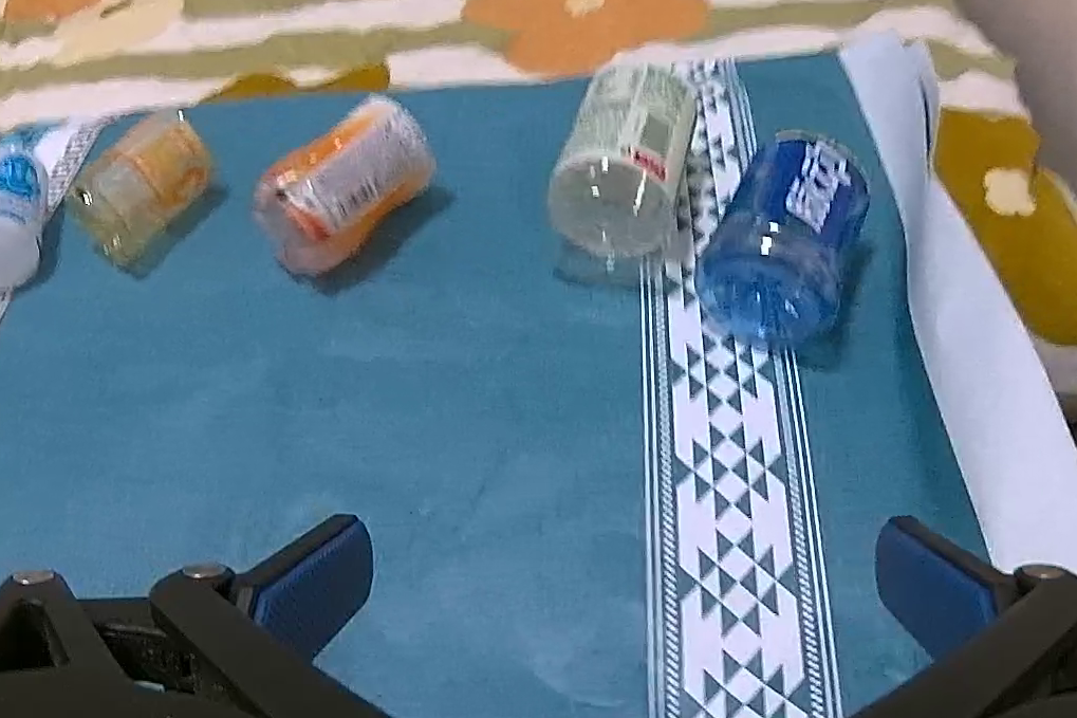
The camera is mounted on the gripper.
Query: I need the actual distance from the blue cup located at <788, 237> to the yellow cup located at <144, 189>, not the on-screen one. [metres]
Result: 0.34 m or so.
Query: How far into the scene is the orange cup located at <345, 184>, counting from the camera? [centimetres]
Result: That's 36 cm.
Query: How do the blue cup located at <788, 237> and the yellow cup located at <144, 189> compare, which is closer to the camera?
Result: That would be the blue cup.
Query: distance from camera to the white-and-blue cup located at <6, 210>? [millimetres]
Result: Around 360 mm.
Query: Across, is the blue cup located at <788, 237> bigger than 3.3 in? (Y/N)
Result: N
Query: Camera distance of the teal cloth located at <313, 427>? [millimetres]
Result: 339 mm.
